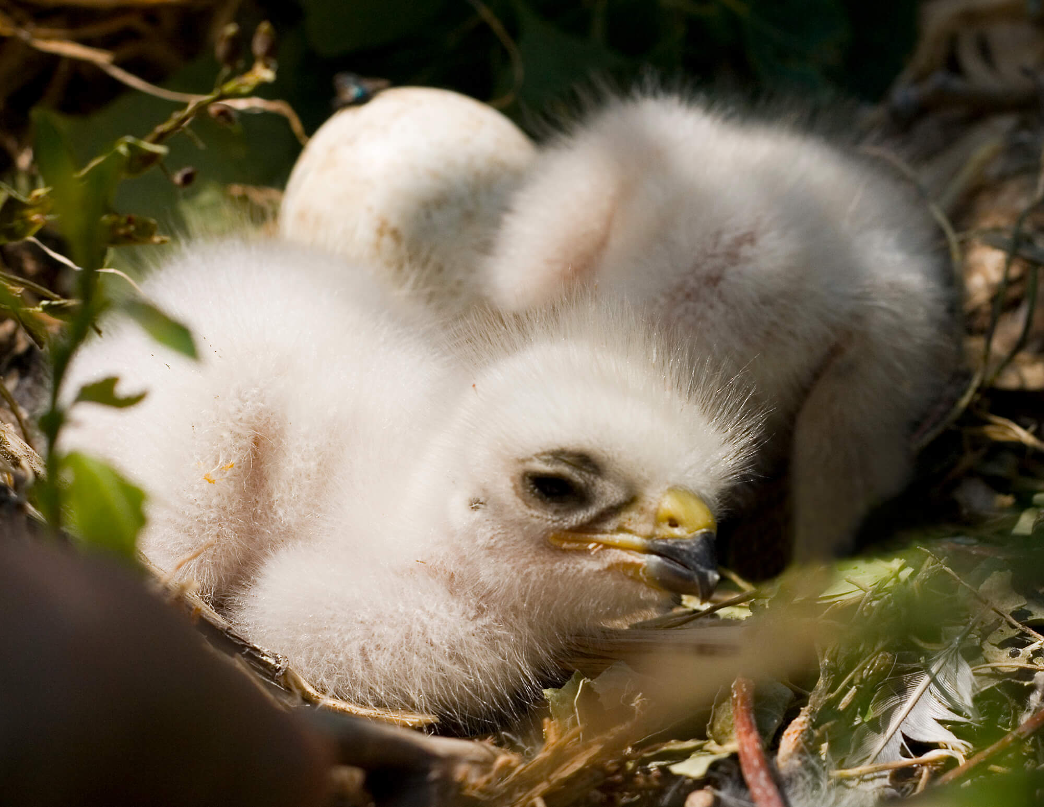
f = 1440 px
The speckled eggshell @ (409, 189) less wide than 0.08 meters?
Yes.

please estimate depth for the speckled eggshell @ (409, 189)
25.0 centimeters.

